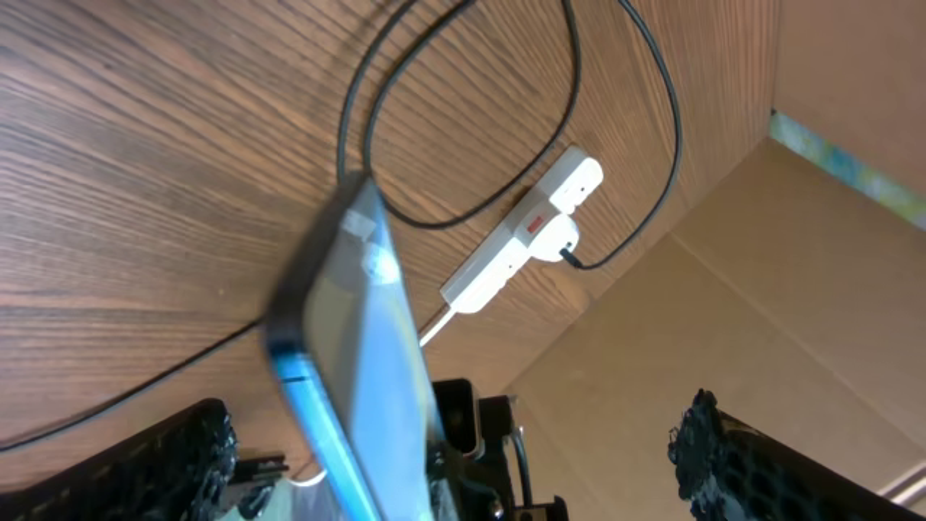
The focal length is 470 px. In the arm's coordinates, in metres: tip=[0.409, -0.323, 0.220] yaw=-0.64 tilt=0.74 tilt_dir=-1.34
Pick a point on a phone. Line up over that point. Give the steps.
Phone: at (345, 355)
Spot straight below the gripper: (381, 310)
Gap right in the picture: about -0.013 m
Gap up in the picture: about 0.013 m (measured in the arm's xy plane; from this camera angle, the point appears below the landing spot)
Picture right, in the arm's axes = (cos(yaw), sin(yaw)) = (cos(-0.64), sin(-0.64)) = (0.802, -0.597)
Picture up, in the arm's axes = (-sin(yaw), cos(yaw)) = (0.597, 0.802)
Move = gap right * picture right + gap up * picture up = -0.013 * (0.802, -0.597) + 0.013 * (0.597, 0.802) = (-0.003, 0.018) m
Goal = tip + move = (0.409, -0.323) + (-0.003, 0.018) = (0.406, -0.305) m
Length of the move = sqrt((-0.003)^2 + 0.018^2) = 0.018 m
Lined up to begin with (within 0.02 m)? 0.018 < 0.02, so yes
